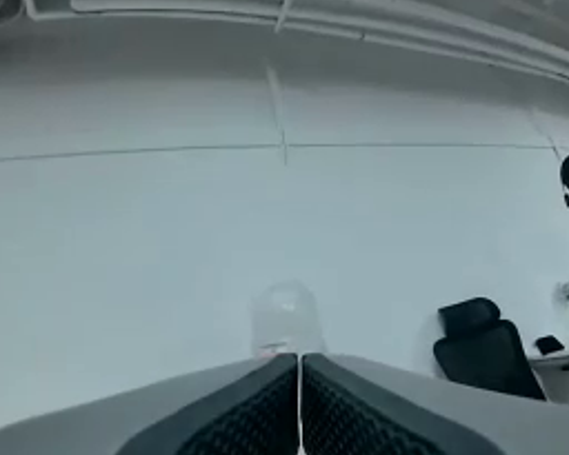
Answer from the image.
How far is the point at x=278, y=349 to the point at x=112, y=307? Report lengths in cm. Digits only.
69.4
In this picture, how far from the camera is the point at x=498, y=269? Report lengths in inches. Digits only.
69.6
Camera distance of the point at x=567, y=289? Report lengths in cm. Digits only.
178.5
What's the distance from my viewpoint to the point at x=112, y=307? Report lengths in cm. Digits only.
127.8
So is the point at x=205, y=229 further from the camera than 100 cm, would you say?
yep
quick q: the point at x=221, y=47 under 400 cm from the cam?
yep
